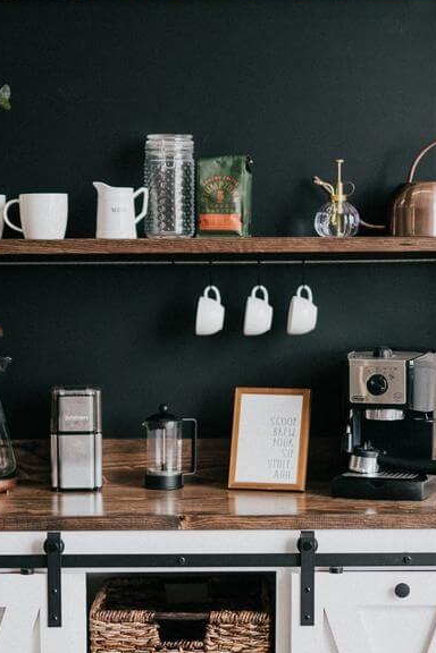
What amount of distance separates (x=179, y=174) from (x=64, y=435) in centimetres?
65

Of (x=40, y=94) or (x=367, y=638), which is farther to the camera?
(x=40, y=94)

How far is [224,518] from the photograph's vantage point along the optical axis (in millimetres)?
2406

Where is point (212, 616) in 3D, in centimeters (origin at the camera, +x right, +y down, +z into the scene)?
(-1, 59, 250)

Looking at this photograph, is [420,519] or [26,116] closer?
[420,519]

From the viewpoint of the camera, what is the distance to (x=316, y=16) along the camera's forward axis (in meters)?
2.96

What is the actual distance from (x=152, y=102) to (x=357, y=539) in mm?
1156

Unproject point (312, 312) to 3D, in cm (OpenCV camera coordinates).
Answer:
(21, -3, 284)

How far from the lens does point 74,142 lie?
2.94m

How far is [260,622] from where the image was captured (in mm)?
2475

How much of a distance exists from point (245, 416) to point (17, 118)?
875mm

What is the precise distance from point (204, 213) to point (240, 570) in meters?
0.83

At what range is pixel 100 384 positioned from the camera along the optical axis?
2.94 m

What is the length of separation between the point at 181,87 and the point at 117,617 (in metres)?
1.24

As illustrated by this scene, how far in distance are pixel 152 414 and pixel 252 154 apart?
0.65m

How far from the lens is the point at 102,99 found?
2.94 metres

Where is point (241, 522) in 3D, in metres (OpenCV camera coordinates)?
(0.05, 0.38, 2.41)

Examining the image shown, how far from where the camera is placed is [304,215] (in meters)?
2.95

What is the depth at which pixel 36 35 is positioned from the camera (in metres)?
2.93

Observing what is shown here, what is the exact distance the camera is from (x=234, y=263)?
2951mm

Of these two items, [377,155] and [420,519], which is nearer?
[420,519]
